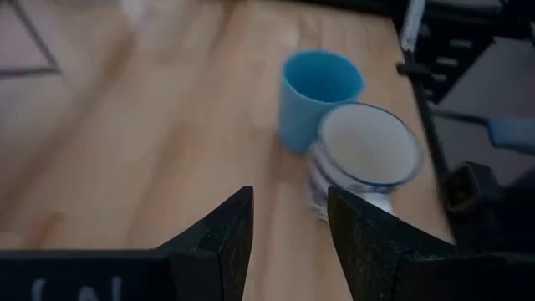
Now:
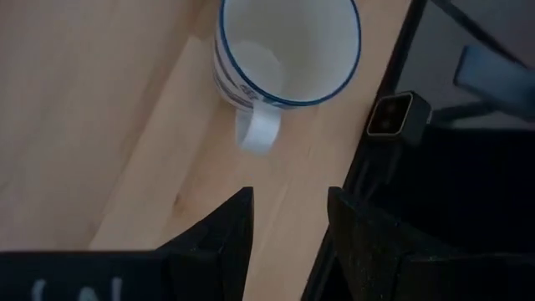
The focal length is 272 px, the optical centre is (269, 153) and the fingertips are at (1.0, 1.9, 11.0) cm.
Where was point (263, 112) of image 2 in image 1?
[375, 199]
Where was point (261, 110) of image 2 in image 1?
[373, 198]
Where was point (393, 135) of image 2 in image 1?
[474, 201]
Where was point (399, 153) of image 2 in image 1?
[492, 214]
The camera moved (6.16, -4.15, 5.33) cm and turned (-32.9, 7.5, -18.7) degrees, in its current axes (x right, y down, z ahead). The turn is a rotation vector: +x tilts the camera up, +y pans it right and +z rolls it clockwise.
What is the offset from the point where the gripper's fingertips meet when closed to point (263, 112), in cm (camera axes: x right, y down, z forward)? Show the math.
Same point in image 1: (375, 199)
Lens distortion: small
Corrected for the turn = (375, 199) rotated by (32.9, -7.5, 18.7) degrees = (345, 67)
Shift in x = 345 - 263 = 82 px
Pixels from centre = 345 - 269 = 76 px
Depth = (focal length * move right - pixels from centre * move ahead) / shift = (272 * 6.16 - 76 * 5.33) / 82 = (1675.52 - 405.08) / 82 = 1270.44 / 82 = 15.5 cm
Right of the camera = (x - centre x) * depth / focal length = (263 - 269) * 15.5 / 272 = -0.3 cm
Down from the camera = (y - centre y) * depth / focal length = (112 - 153) * 15.5 / 272 = -2.3 cm
Offset = (right, down, depth) - fingertips = (-0.3, -2.3, 15.5) - (1.0, 1.9, 11.0) = (-1.3, -4.2, 4.5) cm
Between the fingers? no
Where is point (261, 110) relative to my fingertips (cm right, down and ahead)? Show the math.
Same point in image 1: (373, 198)
Lens distortion: small
Corrected for the turn = (373, 198) rotated by (32.9, -7.5, 18.7) degrees = (343, 66)
Shift in x = 343 - 261 = 82 px
Pixels from centre = 343 - 269 = 74 px
Depth = (focal length * move right - pixels from centre * move ahead) / shift = (272 * 6.16 - 74 * 5.33) / 82 = (1675.52 - 394.42) / 82 = 1281.1 / 82 = 15.6 cm
Right of the camera = (x - centre x) * depth / focal length = (261 - 269) * 15.6 / 272 = -0.5 cm
Down from the camera = (y - centre y) * depth / focal length = (110 - 153) * 15.6 / 272 = -2.5 cm
Offset = (right, down, depth) - fingertips = (-0.5, -2.5, 15.6) - (1.0, 1.9, 11.0) = (-1.5, -4.4, 4.6) cm
Between the fingers? no
